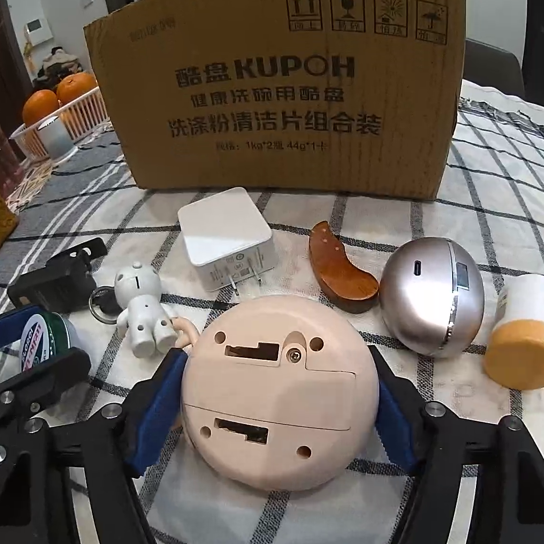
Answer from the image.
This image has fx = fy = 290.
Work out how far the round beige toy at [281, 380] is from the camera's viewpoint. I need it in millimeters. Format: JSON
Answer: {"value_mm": 84}
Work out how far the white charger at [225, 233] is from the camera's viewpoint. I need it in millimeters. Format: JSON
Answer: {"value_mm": 150}
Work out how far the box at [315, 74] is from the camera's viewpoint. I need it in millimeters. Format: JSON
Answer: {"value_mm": 128}
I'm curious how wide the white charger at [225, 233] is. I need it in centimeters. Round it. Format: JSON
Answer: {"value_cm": 4}
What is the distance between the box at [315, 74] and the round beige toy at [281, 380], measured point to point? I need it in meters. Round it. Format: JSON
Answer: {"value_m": 0.15}
